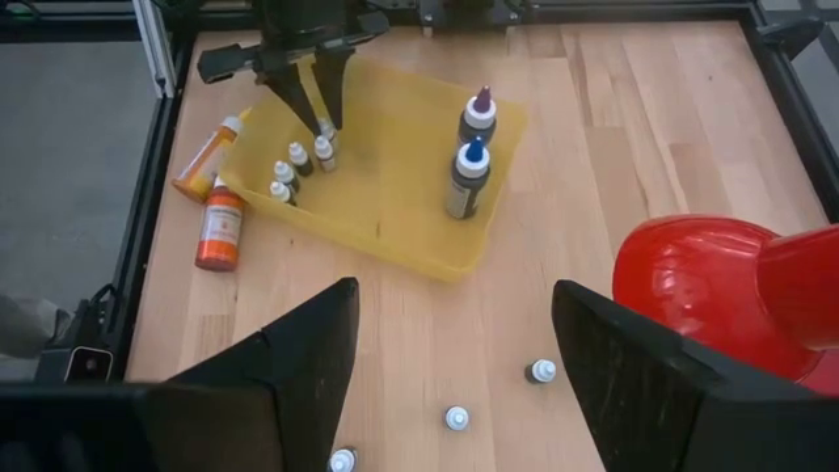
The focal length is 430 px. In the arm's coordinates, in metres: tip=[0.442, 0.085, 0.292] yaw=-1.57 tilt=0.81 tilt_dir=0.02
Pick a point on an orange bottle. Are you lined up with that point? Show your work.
Orange bottle: at (216, 256)
Spot straight below the gripper: (435, 400)
Offset right in the picture ≈ -0.202 m
Offset up in the picture ≈ 0.120 m
Picture right, in the arm's axes = (cos(yaw), sin(yaw)) = (cos(-1.57), sin(-1.57)) = (0.001, -1.000)
Picture up, in the arm's axes = (-sin(yaw), cos(yaw)) = (1.000, 0.001)
Move = offset right × picture right + offset up × picture up = -0.202 × (0.001, -1.000) + 0.120 × (1.000, 0.001) = (0.120, 0.202) m
New position = tip + move = (0.442, 0.085) + (0.120, 0.202) = (0.562, 0.287) m
Length of the move = √(0.120² + 0.202²) = 0.235 m
Lined up (within 0.02 m)? 0.235 ≥ 0.02, so no
